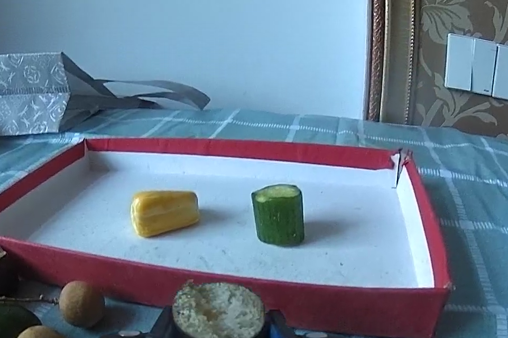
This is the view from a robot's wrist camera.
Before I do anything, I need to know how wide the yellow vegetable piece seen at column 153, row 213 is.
Around 3cm across.

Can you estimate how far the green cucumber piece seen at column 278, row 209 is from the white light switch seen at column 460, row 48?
Straight line: 49cm.

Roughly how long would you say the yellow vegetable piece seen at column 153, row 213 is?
Approximately 5cm.

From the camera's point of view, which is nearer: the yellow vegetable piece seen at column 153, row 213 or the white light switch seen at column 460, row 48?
Pretty sure it's the yellow vegetable piece.

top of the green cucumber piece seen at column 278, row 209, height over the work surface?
It reaches 4cm.

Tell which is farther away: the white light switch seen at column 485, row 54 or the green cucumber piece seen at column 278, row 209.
I'd go with the white light switch.

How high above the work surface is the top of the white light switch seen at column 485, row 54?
It reaches 13cm.

